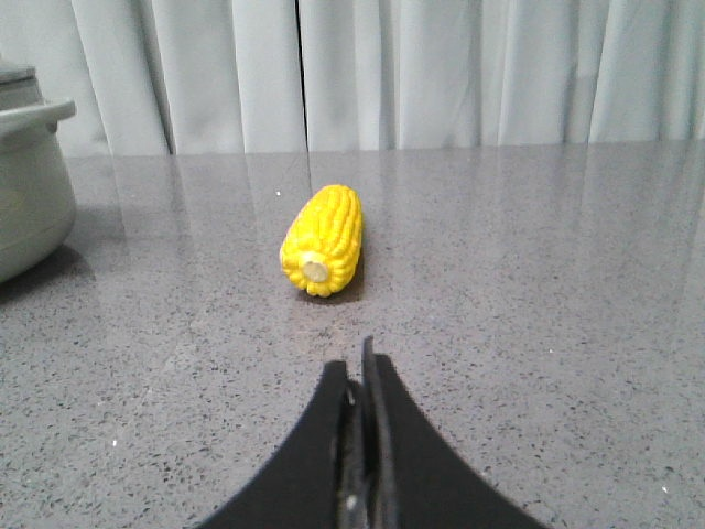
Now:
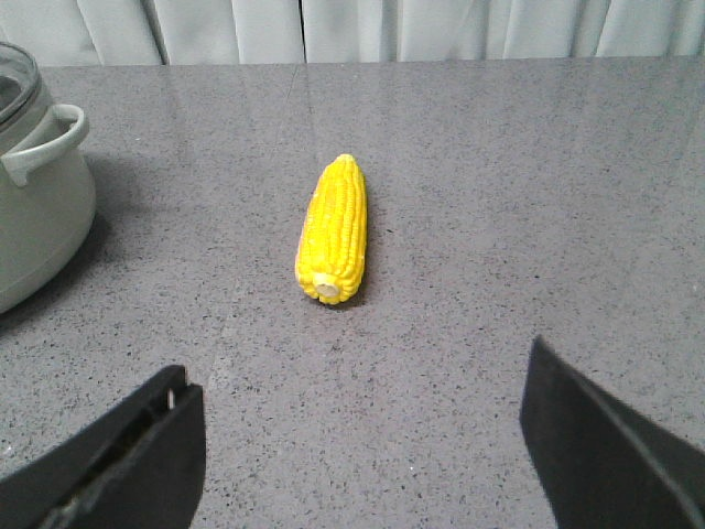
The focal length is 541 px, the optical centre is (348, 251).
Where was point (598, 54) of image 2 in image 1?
[591, 140]
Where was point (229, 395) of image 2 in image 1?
[189, 375]
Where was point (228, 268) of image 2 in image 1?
[207, 276]
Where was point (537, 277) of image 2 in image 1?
[555, 277]
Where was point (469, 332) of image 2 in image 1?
[483, 320]
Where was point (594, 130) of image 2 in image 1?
[597, 182]
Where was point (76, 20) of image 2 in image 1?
[92, 111]
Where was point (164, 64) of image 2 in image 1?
[171, 154]
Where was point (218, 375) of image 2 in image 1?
[179, 358]
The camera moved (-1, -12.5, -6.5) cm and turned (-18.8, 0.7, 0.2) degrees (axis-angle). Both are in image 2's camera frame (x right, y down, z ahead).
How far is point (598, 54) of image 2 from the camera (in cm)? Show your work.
Same point in image 1: (591, 140)
Lens distortion: small
With the camera's turn undone = (591, 140) rotated by (18.8, -0.7, -0.2) degrees = (615, -66)
Parallax in y = -66 − 54 = -120 px
Pixels from centre = -66 − 251 = -317 px
Depth = (focal length × move down − pixels from centre × move ahead) ÷ parallax = (541 × (-12.5) − (-317) × (-6.5)) ÷ (-120) = (-6762.5 − 2060.5) ÷ (-120) = -8823 ÷ (-120) = 73.5 cm
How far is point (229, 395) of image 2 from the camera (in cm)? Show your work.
Same point in image 1: (189, 375)
Lens distortion: small
With the camera's turn undone = (189, 375) rotated by (18.8, -0.7, -0.2) degrees = (185, 196)
Parallax in y = 196 − 395 = -199 px
Pixels from centre = 196 − 251 = -55 px
Depth = (focal length × move down − pixels from centre × move ahead) ÷ parallax = (541 × (-12.5) − (-55) × (-6.5)) ÷ (-199) = (-6762.5 − 357.5) ÷ (-199) = -7120 ÷ (-199) = 35.8 cm
